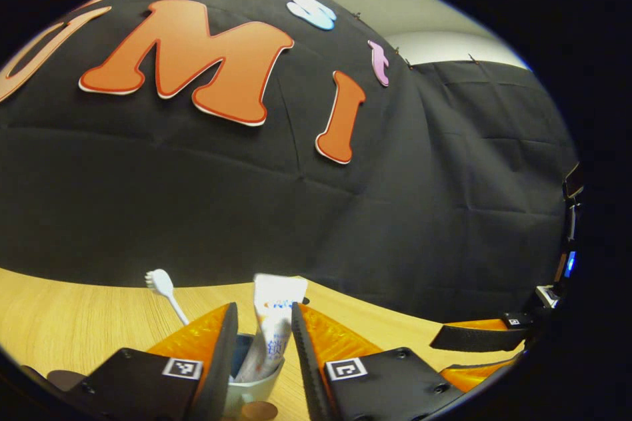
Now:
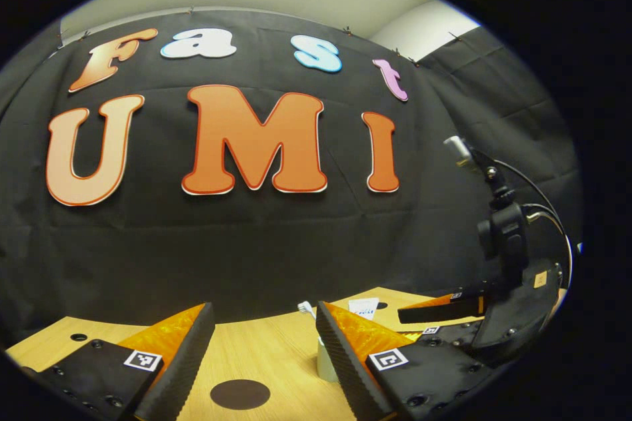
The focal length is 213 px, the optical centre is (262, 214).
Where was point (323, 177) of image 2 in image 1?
[262, 111]
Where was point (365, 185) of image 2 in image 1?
[312, 142]
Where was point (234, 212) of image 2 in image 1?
[130, 122]
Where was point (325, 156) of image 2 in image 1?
[273, 90]
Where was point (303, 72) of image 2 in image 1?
[287, 17]
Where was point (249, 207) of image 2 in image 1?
[152, 120]
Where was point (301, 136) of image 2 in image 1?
[252, 61]
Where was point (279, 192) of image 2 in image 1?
[196, 110]
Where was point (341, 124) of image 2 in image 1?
[307, 70]
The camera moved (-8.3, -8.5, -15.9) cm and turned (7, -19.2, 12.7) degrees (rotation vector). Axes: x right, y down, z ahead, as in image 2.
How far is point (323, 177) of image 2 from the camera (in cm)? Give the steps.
Same point in image 1: (262, 111)
Lens distortion: too large to triangulate
Depth ≈ 57.9 cm
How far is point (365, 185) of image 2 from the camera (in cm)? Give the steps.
Same point in image 1: (312, 142)
Lens distortion: too large to triangulate
Depth ≈ 63.3 cm
